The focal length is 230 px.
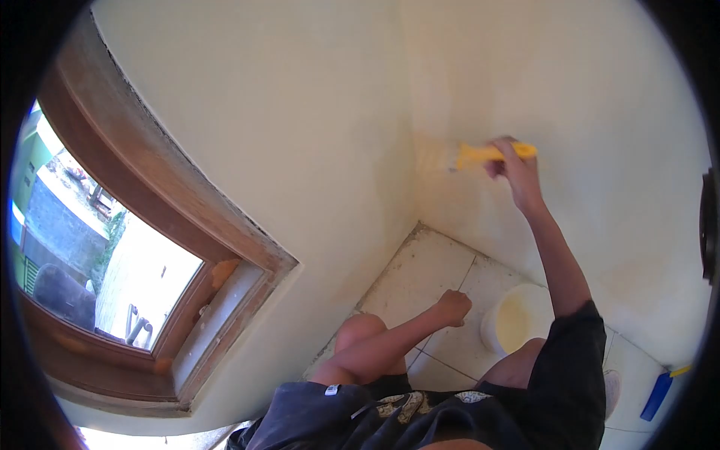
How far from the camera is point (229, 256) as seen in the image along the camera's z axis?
1.106 feet

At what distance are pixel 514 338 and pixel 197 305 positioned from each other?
2.728ft

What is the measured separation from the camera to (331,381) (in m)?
0.298

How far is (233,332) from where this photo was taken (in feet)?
1.089

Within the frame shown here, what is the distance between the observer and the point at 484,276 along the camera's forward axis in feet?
2.370

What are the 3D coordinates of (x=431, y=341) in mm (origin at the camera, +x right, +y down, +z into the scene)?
(207, 366, 650)

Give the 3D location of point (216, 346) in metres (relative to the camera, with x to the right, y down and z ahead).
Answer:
(-0.269, 0.216, 0.307)

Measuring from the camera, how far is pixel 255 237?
0.292 m

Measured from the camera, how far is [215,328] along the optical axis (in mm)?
311

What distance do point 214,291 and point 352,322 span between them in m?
0.268

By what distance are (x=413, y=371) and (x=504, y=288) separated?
41.4cm

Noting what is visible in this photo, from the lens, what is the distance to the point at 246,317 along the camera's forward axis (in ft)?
1.130

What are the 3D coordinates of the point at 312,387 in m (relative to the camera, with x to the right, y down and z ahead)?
(-0.073, 0.217, 0.250)

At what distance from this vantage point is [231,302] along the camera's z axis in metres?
0.333

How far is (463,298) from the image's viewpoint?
1.420 feet
